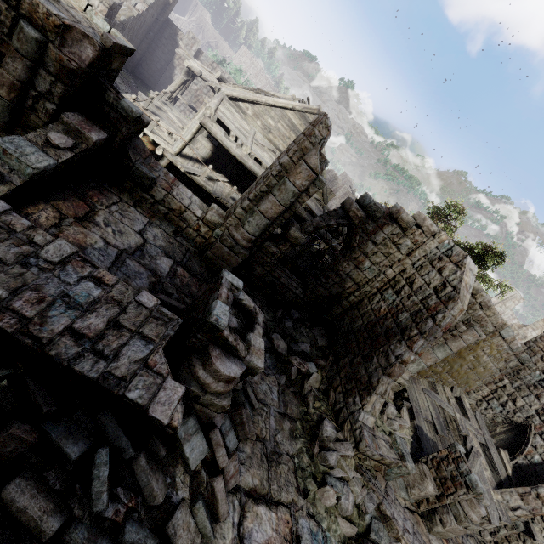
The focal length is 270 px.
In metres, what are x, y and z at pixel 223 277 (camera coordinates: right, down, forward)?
(-0.88, 0.10, 4.89)

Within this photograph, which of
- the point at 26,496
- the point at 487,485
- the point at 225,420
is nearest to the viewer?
the point at 26,496

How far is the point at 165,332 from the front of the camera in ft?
12.9

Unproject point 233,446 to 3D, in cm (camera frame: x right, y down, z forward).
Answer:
(-71, 322, 501)

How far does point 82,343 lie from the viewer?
329cm

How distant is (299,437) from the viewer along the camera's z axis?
269 inches

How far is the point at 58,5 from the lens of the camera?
17.9ft

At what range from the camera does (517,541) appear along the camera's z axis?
10.6 metres

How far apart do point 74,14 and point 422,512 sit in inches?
647

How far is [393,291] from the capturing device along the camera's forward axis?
936cm

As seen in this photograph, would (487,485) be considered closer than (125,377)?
No

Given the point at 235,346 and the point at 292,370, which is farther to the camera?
the point at 292,370

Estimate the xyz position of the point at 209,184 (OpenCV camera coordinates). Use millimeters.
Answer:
(-3119, -4392, 13578)

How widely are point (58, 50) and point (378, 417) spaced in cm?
1423

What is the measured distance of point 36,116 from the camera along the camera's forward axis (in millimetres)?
6023

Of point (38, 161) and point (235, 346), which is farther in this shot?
point (38, 161)

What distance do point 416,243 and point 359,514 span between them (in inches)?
310

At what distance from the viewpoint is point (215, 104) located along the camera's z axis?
12.2 m

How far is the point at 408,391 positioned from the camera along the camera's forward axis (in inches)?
497

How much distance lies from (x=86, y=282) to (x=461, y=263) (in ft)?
30.5

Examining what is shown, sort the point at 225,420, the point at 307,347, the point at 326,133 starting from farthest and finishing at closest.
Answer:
1. the point at 307,347
2. the point at 326,133
3. the point at 225,420

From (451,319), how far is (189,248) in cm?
807

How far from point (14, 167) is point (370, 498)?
10.5m
